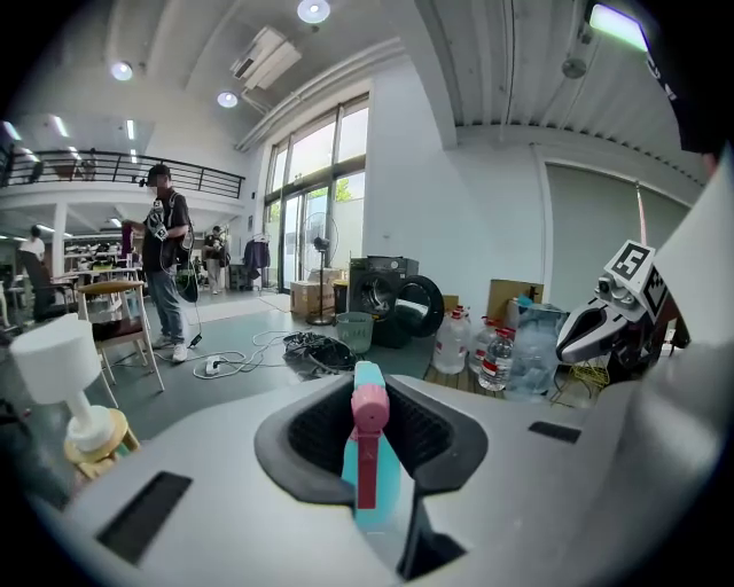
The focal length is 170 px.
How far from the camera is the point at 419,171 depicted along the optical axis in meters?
2.116

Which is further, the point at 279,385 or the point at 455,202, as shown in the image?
the point at 455,202

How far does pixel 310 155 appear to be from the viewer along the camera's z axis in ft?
11.869

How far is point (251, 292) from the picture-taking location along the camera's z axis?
4161mm

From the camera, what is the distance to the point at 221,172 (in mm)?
4036

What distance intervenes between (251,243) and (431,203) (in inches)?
165.98

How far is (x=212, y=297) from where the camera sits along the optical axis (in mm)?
3343

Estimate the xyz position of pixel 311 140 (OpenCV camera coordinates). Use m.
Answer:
(-1.391, -3.875, 3.586)

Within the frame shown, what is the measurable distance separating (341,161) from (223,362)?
12.905 feet

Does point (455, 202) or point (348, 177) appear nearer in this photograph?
point (455, 202)

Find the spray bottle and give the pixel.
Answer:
(372, 482)

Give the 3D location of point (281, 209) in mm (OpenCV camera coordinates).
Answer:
(-2151, -2083, 4010)

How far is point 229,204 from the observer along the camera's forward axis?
445.3 cm

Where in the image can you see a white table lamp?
(87, 431)

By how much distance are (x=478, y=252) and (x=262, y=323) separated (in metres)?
2.923

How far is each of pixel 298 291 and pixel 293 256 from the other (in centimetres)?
183.6

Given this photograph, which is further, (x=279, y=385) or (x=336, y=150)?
(x=336, y=150)

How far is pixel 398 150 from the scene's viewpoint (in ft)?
7.258

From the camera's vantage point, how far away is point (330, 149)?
325.8 centimetres
